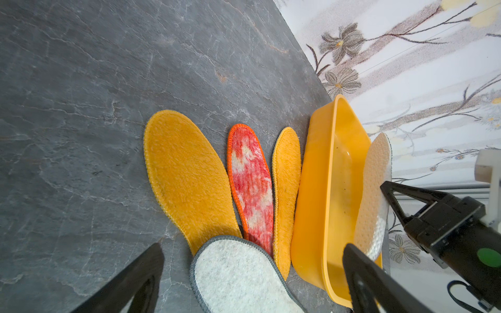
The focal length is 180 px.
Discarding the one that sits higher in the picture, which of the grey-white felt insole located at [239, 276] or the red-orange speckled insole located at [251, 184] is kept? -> the grey-white felt insole
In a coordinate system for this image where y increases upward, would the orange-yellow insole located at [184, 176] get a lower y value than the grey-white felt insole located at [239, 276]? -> no
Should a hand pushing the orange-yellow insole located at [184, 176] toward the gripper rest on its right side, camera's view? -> no
